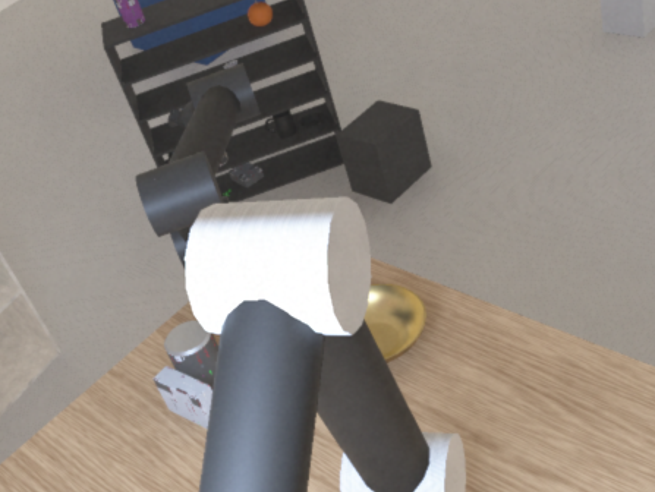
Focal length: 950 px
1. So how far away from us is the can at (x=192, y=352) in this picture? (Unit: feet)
About 4.6 ft.
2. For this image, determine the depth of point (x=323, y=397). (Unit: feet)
About 2.7 ft.
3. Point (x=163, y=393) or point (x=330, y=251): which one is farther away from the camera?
Point (x=163, y=393).
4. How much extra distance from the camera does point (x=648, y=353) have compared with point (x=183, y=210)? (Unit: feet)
About 3.7 ft.
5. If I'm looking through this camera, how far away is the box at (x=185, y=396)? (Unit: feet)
About 4.5 ft.
